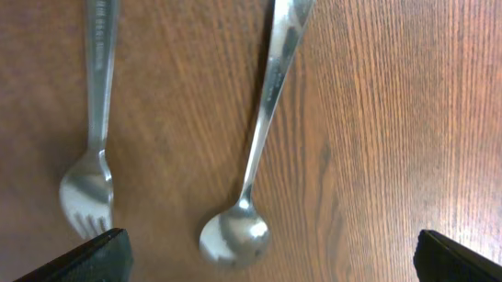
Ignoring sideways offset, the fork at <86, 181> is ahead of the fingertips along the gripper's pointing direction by 6.5 centimetres.
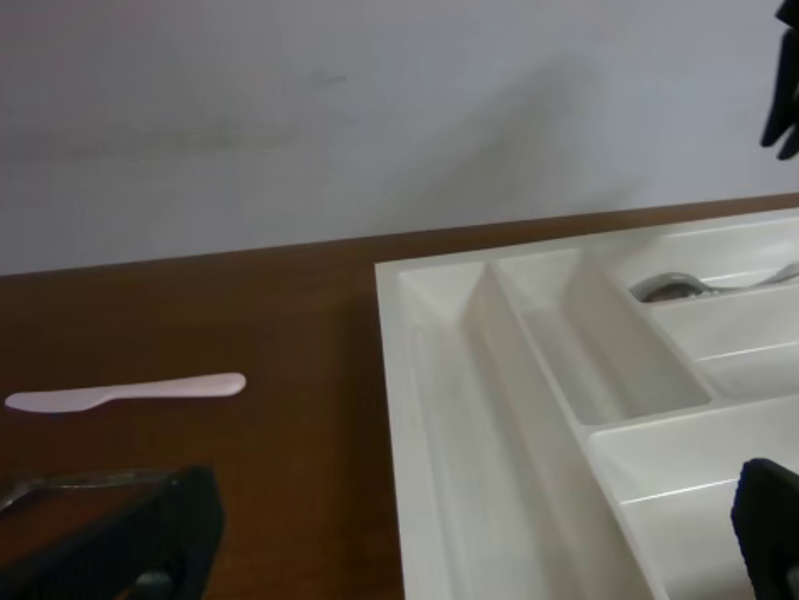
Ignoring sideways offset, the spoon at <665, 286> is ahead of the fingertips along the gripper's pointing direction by 35.3 centimetres.
